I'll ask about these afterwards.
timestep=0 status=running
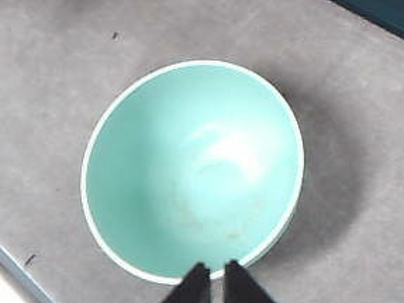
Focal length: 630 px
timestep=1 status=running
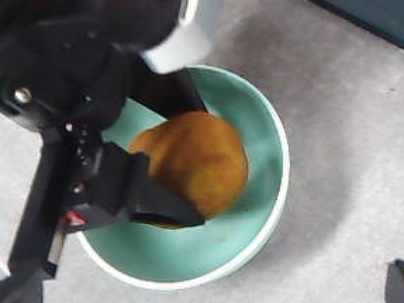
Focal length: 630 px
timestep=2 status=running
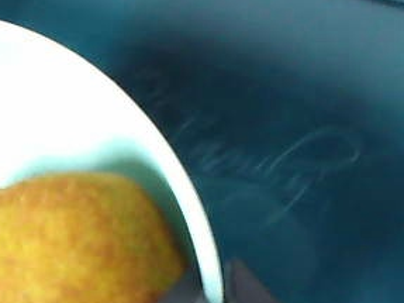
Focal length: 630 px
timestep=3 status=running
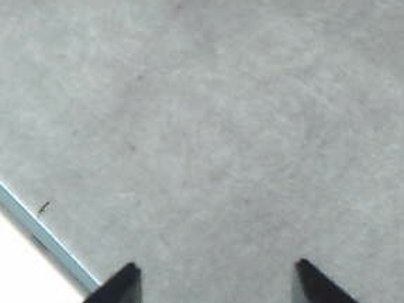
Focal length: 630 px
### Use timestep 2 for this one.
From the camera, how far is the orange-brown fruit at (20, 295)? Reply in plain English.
Somewhere near 12.0 centimeters.

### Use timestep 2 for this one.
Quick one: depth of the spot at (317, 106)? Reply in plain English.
Depth: 21.0 centimeters.

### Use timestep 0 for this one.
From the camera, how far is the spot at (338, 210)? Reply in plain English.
35.1 centimeters from the camera.

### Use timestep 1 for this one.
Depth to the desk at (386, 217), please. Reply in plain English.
It's 34.0 centimeters away.

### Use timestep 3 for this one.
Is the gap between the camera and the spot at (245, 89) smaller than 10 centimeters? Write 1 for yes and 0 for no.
0

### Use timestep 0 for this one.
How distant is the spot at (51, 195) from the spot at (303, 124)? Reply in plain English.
Around 16.6 centimeters, point to point.

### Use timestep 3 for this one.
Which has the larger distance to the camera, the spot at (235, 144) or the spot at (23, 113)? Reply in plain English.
The spot at (23, 113), I'd say.

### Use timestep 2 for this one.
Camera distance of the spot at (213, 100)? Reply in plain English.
Its depth is about 21.9 centimeters.

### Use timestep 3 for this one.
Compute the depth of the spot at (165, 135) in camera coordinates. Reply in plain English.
Estimated at 34.7 centimeters.

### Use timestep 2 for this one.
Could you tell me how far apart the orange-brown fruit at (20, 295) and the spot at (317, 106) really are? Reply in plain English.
Just about 12.2 centimeters.

